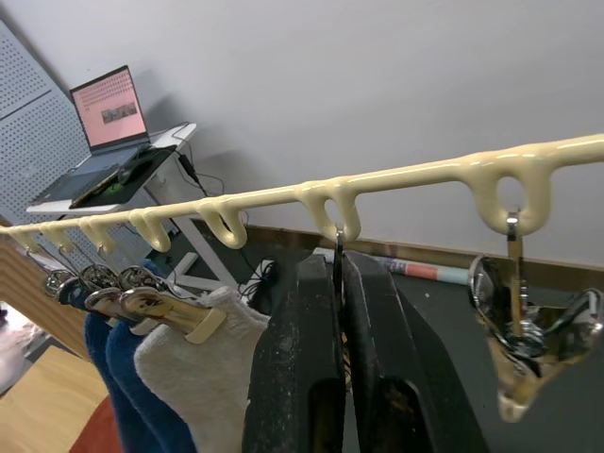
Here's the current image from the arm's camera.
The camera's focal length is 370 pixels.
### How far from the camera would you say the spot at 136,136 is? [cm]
Roughly 114.7 centimeters

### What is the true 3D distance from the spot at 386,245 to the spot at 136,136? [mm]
Roughly 863 millimeters

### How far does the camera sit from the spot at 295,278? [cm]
Roughly 8.1 centimeters

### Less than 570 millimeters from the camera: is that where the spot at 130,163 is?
Nope

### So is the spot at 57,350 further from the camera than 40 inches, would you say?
Nope

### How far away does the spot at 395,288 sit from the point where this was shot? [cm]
Roughly 7.8 centimeters

